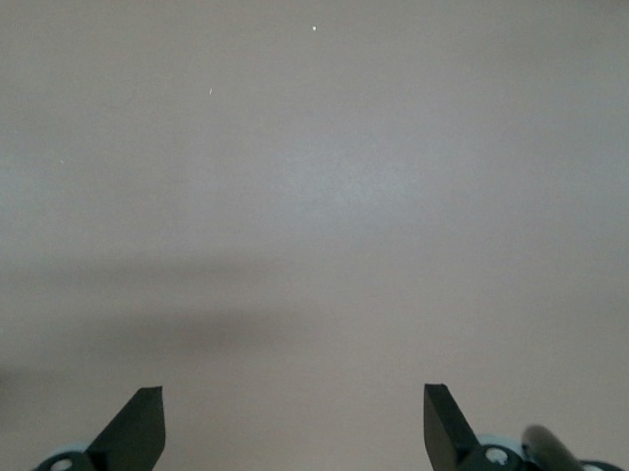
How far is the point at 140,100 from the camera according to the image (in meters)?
0.56

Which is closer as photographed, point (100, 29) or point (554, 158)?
point (100, 29)

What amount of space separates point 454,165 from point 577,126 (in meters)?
0.19

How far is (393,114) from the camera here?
580mm

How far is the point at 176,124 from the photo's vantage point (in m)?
0.56

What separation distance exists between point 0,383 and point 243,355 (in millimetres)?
304

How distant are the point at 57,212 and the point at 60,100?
0.14m

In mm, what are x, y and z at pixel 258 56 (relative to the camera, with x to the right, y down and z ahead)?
(-72, -230, 563)

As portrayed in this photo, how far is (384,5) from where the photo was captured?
1.875 ft

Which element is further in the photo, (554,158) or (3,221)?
(554,158)

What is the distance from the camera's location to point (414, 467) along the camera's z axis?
606 mm

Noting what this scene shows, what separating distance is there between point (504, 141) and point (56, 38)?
591 millimetres

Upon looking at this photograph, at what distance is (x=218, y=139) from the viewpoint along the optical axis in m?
0.56

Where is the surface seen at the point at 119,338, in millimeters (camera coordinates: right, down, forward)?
(-250, 132, 568)

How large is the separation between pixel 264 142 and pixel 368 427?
1.332 ft

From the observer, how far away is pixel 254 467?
23.18 inches

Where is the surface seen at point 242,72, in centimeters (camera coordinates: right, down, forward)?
(-9.2, -20.9, 56.3)

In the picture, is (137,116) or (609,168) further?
(609,168)

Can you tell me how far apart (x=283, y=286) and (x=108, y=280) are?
22.1 cm

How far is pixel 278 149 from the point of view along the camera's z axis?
1.874ft

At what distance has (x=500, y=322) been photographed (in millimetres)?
605
